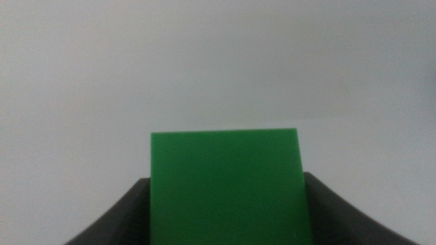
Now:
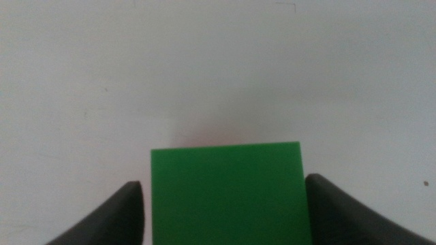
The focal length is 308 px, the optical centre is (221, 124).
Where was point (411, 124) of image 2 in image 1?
out of view
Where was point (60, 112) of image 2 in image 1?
out of view
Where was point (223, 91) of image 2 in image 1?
out of view
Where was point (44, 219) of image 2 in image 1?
out of view
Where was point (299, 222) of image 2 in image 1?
moved
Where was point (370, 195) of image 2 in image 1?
out of view
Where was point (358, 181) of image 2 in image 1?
out of view
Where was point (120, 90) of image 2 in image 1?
out of view
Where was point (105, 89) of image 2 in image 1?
out of view
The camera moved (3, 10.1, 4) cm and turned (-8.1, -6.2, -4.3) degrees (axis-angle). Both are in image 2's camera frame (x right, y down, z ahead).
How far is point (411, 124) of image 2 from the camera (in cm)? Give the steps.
In image 1: out of view, so can't triangulate
Depth ~ 20.5 cm
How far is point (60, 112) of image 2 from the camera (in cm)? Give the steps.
In image 1: out of view, so can't triangulate
Depth ~ 19.1 cm
